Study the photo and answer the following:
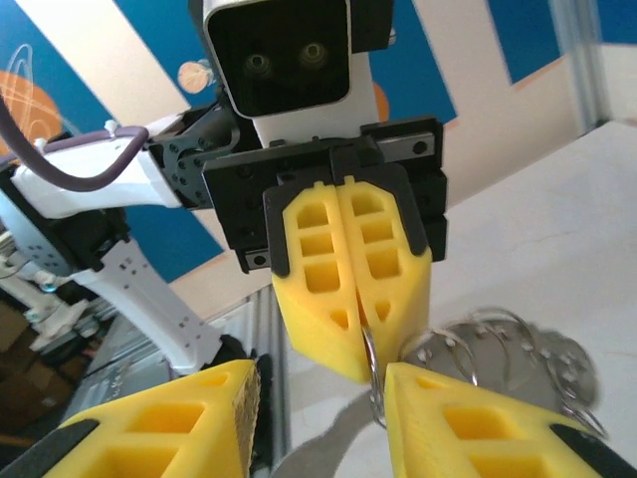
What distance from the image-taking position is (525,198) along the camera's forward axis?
66.5 centimetres

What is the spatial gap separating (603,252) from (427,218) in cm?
46.2

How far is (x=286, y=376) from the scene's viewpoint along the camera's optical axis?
0.632m

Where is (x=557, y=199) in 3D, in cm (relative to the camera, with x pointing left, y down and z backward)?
(-38.8, -6.3, -62.3)

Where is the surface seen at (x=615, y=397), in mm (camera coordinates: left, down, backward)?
(-292, 155, -378)

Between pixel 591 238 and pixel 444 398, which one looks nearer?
pixel 444 398

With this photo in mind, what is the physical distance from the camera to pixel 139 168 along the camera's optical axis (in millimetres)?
292

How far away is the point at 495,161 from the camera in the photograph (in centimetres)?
78.6

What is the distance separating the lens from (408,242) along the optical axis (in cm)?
12.4

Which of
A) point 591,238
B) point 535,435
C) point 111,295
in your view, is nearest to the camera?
point 535,435

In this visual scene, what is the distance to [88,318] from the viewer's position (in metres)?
1.255

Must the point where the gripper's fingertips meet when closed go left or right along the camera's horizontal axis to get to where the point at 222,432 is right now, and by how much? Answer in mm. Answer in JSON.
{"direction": "left", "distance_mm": 17}

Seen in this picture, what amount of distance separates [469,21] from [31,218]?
2.288 feet

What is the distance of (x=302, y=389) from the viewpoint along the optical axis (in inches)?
23.37

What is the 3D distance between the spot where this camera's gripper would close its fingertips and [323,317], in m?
0.023

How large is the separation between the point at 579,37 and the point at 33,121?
95.3 cm

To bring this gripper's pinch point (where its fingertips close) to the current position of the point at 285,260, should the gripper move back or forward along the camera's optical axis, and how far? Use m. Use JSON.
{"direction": "forward", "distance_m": 0.030}

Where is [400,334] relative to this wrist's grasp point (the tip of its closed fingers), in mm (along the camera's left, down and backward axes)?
(-23, -6, -19)

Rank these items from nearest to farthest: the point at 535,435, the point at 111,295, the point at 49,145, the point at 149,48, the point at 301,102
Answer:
the point at 535,435 → the point at 301,102 → the point at 49,145 → the point at 111,295 → the point at 149,48

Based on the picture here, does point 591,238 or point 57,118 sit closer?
point 591,238

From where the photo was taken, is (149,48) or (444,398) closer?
(444,398)

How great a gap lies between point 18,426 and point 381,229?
134.70 inches

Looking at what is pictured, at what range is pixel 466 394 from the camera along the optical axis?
73mm

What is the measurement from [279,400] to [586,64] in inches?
30.82

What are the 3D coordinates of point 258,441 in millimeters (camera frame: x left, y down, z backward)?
(82, 285, -546)

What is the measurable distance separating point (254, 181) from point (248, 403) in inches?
3.73

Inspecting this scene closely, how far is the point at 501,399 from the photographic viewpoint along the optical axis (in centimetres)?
7.1
